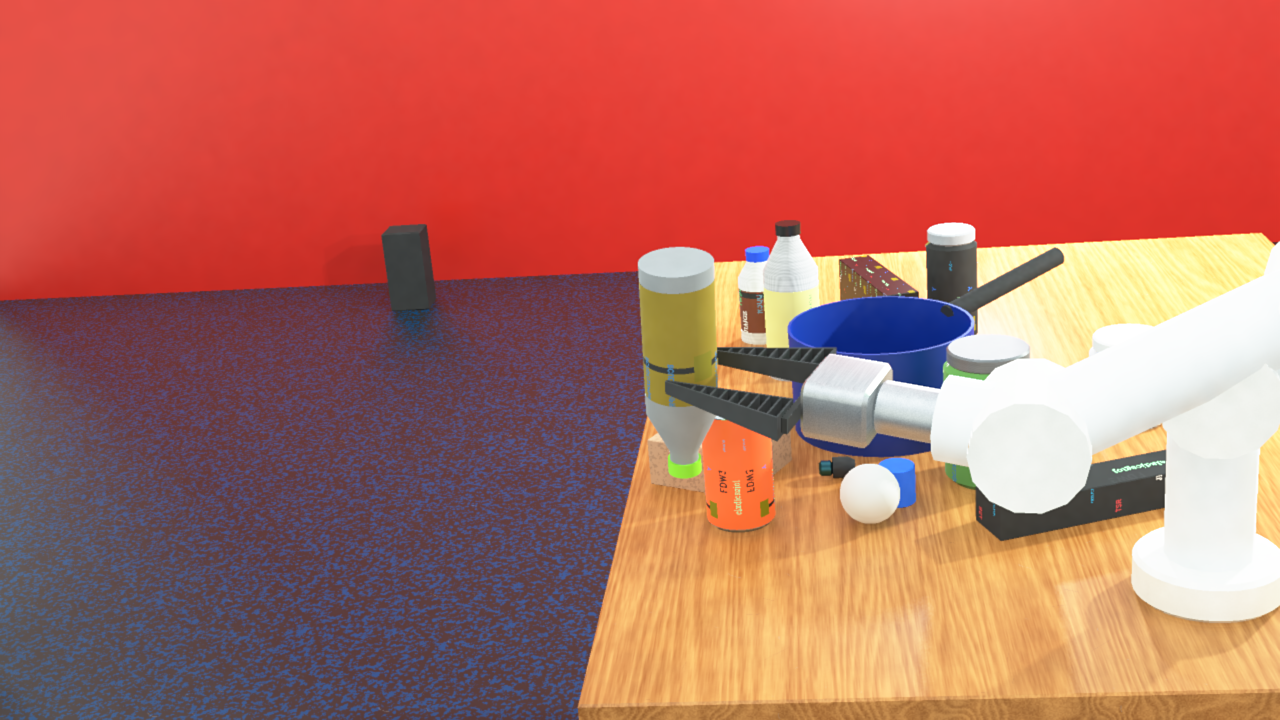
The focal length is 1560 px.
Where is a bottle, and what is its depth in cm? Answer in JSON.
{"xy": [678, 347], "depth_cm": 132.3}
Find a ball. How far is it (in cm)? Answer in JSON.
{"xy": [870, 493], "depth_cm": 145.8}
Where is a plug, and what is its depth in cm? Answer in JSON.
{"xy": [836, 466], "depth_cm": 158.4}
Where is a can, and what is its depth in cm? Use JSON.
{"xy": [738, 477], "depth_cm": 147.2}
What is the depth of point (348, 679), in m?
2.504
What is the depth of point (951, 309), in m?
1.730
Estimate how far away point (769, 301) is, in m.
1.856
